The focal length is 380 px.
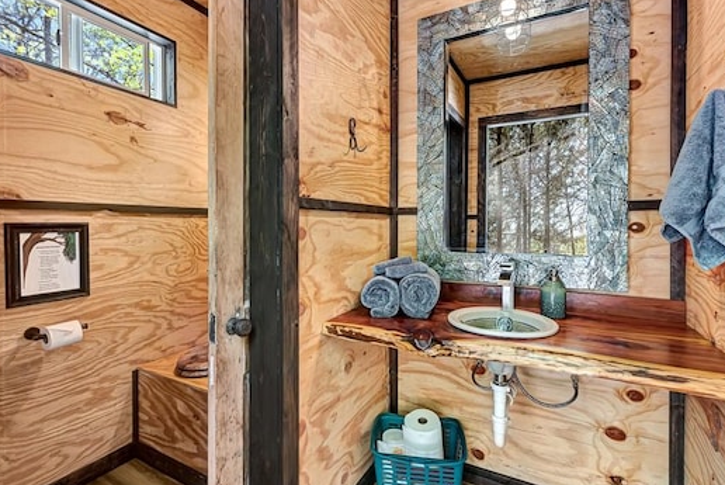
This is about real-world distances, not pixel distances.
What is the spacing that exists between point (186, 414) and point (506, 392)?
4.72 ft

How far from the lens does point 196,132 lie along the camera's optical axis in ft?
7.46

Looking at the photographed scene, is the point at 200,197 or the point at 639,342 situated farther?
the point at 200,197

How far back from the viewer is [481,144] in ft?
5.41

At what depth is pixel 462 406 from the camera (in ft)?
5.69

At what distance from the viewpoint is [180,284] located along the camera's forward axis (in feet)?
7.30

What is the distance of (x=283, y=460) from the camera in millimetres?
1176

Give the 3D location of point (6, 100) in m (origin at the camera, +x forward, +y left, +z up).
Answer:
(1.50, 1.43, 0.57)

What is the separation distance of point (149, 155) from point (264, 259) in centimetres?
133

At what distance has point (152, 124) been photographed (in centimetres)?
204

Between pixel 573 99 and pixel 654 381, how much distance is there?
1050 mm

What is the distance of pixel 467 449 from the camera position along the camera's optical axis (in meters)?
1.72

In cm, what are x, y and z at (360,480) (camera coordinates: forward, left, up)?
(163, 1, -100)

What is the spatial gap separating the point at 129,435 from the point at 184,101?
6.06ft

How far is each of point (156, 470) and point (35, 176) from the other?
1496 millimetres

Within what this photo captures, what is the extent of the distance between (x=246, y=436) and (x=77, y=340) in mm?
1031

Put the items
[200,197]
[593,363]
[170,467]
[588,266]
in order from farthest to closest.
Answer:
[200,197] → [170,467] → [588,266] → [593,363]

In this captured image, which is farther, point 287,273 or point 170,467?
point 170,467

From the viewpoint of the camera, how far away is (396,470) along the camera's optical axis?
1568 millimetres

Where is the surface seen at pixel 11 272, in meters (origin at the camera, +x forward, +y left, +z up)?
(1.56, 1.44, -0.12)

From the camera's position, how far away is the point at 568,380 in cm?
154

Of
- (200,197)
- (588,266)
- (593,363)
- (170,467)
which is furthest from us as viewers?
(200,197)

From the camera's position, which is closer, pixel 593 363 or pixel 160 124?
pixel 593 363
